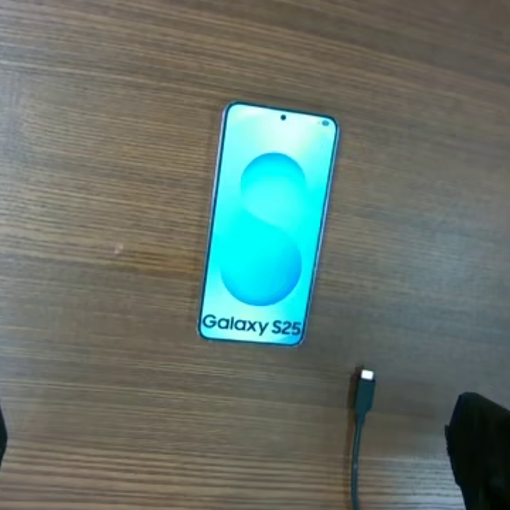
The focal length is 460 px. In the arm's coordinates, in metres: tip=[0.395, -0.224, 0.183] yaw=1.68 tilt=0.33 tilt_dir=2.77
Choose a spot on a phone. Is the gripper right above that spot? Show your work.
Phone: pixel (278, 140)
Spot straight below the gripper: (179, 259)
Offset right in the image ≈ 0.058 m
Offset up in the image ≈ 0.072 m
Image right, in the arm's axes = (cos(yaw), sin(yaw)) = (cos(1.68), sin(1.68)) = (-0.109, 0.994)
Image up, in the arm's axes = (-sin(yaw), cos(yaw)) = (-0.994, -0.109)
Move = offset right × image right + offset up × image up = 0.058 × (-0.109, 0.994) + 0.072 × (-0.994, -0.109) = (-0.078, 0.050) m
New position = tip + move = (0.395, -0.224) + (-0.078, 0.050) = (0.317, -0.174) m
Distance to move = √((-0.078)² + 0.050²) = 0.093 m
Lined up (within 0.02 m)? 0.093 ≥ 0.02, so no
